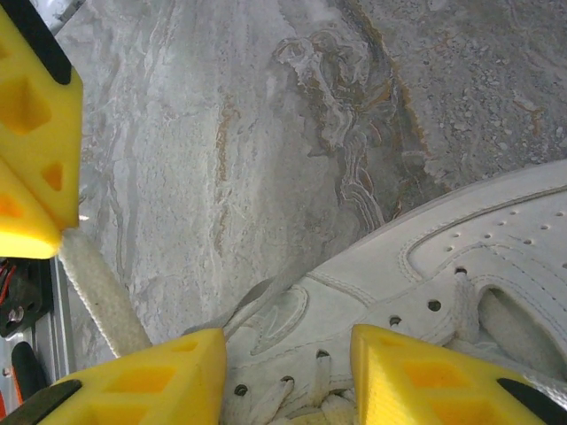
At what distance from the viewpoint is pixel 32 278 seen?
0.33 meters

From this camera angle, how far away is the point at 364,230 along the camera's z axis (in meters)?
0.19

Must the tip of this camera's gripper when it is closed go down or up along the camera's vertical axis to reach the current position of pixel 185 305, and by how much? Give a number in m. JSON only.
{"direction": "down", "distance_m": 0.029}

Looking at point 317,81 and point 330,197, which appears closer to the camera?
point 330,197

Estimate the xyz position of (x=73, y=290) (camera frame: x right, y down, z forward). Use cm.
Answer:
(-18.9, 7.0, 30.7)

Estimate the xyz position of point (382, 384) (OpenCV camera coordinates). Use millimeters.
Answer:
(19, 33, 66)

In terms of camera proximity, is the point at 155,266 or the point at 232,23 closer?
the point at 155,266

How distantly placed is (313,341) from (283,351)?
0.01m

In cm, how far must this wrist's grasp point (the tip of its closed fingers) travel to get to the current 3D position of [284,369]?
1.6

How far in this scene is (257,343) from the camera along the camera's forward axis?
11.8 centimetres

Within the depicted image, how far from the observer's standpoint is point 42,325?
317 millimetres

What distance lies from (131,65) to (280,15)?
0.18 metres

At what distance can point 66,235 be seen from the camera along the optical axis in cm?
7.8

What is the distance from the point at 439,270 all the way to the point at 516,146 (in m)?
0.09

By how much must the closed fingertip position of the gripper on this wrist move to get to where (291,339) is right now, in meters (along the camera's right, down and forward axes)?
(0.001, 0.007, 0.023)

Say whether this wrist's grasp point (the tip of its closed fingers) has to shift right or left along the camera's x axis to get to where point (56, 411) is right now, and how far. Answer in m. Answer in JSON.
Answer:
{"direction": "left", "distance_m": 0.039}

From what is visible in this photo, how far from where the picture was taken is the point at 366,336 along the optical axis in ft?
0.27

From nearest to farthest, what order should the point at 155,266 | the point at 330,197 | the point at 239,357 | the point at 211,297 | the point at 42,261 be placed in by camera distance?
the point at 239,357, the point at 330,197, the point at 211,297, the point at 155,266, the point at 42,261

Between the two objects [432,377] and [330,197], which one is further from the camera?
[330,197]

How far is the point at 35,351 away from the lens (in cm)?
31.2

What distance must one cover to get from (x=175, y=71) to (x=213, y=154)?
0.11 m

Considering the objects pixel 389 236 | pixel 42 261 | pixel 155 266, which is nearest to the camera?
pixel 389 236

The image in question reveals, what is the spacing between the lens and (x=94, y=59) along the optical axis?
39.3cm

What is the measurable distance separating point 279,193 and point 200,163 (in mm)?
79

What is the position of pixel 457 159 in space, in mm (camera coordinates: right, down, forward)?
(89, -27, 176)

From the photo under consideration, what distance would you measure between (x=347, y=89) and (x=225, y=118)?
0.10m

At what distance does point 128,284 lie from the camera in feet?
0.90
